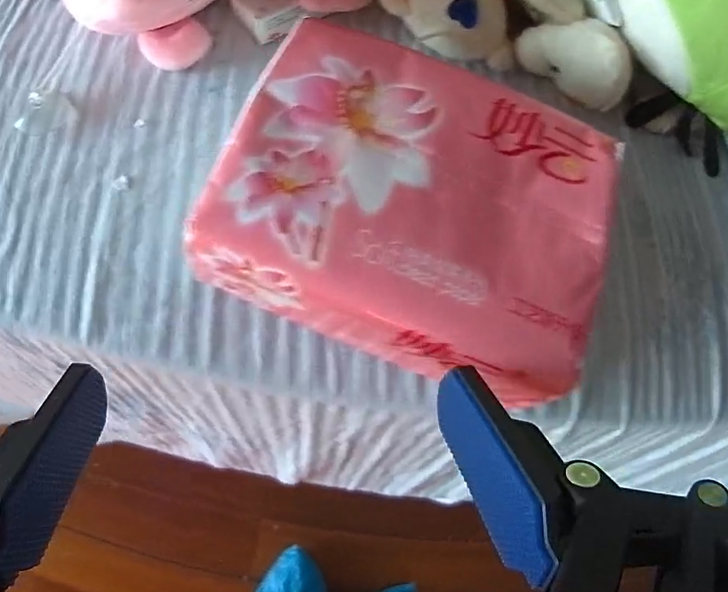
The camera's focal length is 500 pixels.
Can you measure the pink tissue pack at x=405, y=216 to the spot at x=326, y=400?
2.4 inches
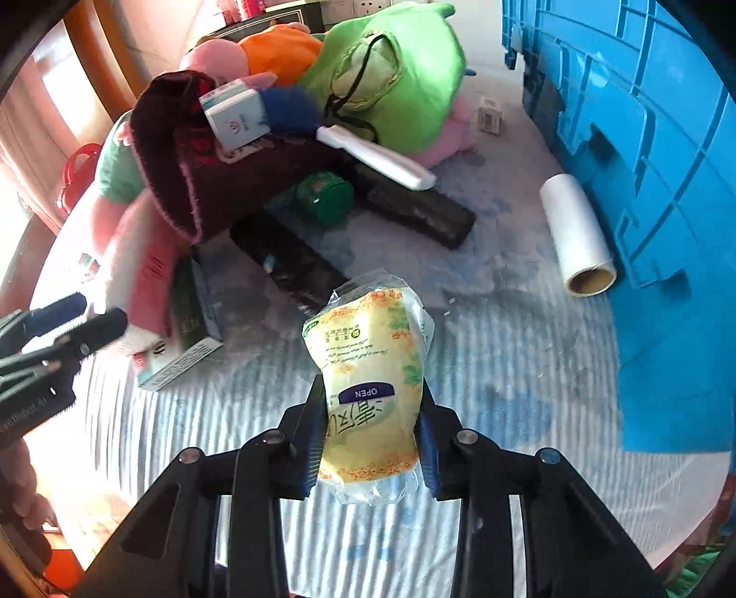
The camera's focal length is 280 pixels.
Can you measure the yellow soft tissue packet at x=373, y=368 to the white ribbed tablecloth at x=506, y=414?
4.3 inches
